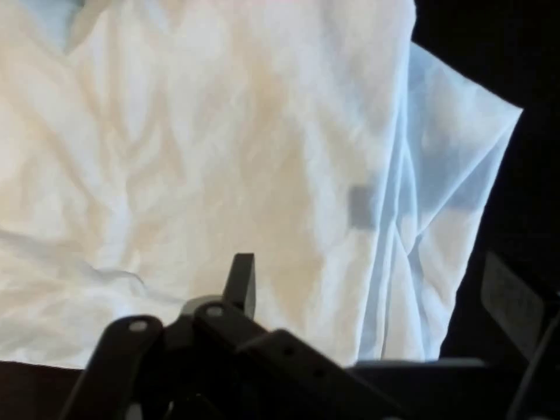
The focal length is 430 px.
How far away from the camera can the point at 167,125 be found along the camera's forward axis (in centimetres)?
24.2

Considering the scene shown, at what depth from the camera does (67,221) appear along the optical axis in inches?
10.65

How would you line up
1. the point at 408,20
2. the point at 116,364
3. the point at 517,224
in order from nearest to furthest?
1. the point at 116,364
2. the point at 408,20
3. the point at 517,224

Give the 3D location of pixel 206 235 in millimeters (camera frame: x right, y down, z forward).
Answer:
(-44, 15, 259)

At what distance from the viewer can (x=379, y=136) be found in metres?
0.220

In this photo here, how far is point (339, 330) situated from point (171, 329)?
159mm

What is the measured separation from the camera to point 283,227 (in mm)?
248

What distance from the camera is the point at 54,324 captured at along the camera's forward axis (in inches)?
11.57

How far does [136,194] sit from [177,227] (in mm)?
31

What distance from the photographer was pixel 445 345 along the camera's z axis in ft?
0.886

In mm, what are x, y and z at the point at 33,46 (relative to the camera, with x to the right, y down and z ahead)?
(-133, -89, 235)

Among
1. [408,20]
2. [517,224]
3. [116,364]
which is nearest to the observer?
[116,364]

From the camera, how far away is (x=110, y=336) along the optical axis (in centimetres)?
10.4

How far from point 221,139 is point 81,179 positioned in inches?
3.61

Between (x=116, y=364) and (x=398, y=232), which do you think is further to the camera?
(x=398, y=232)

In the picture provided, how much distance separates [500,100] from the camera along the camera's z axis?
0.213 meters

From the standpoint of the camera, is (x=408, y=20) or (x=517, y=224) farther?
(x=517, y=224)

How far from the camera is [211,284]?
10.53 inches

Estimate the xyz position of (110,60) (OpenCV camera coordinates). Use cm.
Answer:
(-9.0, -8.0, 23.1)

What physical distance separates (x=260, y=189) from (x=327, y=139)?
48 mm

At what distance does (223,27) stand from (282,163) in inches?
2.98

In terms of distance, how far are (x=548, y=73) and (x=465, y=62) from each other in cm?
4.0

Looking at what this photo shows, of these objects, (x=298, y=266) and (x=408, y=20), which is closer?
(x=408, y=20)
